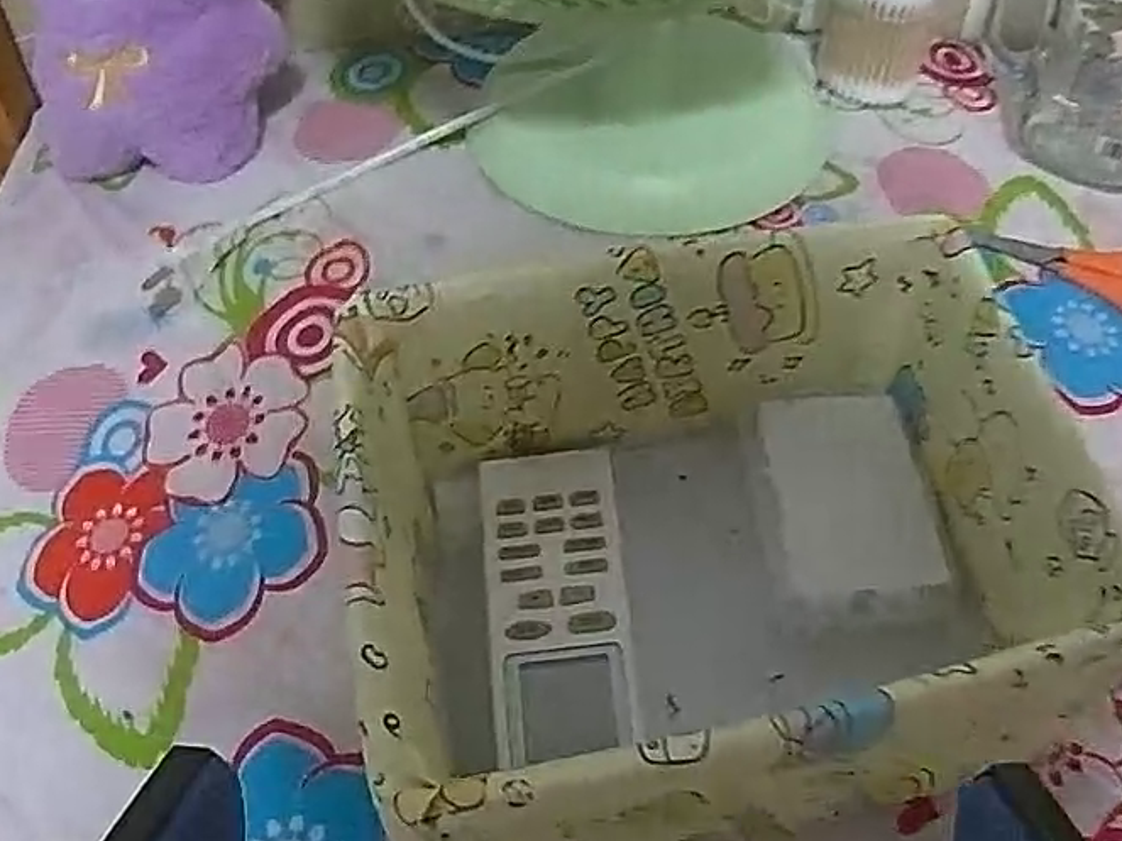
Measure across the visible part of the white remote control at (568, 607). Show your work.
Physical size: about 4.2 cm
Edges: (488, 615), (626, 602)
Size in the image = sqrt((626 - 488)^2 + (615 - 602)^2) = 139 px
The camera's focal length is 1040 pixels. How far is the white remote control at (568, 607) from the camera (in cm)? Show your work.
Distance from the camera = focal length * physical size / size in the image = 1040 * 4.2 / 139 = 31.4 cm
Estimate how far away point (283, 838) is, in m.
0.301
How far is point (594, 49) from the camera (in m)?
0.448
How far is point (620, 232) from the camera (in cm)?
44.5
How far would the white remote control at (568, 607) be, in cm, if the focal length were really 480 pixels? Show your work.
Distance from the camera = focal length * physical size / size in the image = 480 * 4.2 / 139 = 14.5 cm
